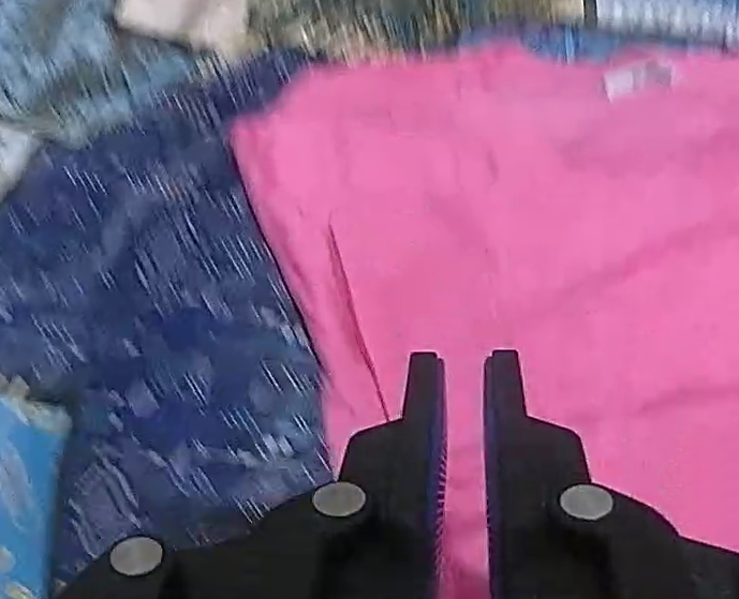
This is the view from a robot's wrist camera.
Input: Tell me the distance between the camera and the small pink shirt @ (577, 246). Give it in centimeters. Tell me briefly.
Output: About 23.4 centimeters from the camera.
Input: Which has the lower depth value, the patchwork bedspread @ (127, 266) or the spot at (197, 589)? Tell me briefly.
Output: The spot at (197, 589) is nearer the lens.
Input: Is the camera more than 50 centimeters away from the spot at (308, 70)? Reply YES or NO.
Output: NO
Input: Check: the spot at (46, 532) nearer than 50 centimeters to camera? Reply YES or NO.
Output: YES
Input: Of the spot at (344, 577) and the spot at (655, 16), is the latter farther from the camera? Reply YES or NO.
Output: YES
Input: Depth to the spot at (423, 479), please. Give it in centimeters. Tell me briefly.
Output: It's about 9.0 centimeters away.
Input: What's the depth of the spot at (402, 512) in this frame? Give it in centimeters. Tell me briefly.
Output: The depth is 8.5 centimeters.
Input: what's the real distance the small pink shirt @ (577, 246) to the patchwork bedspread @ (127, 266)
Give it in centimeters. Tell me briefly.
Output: Around 18.4 centimeters, point to point.
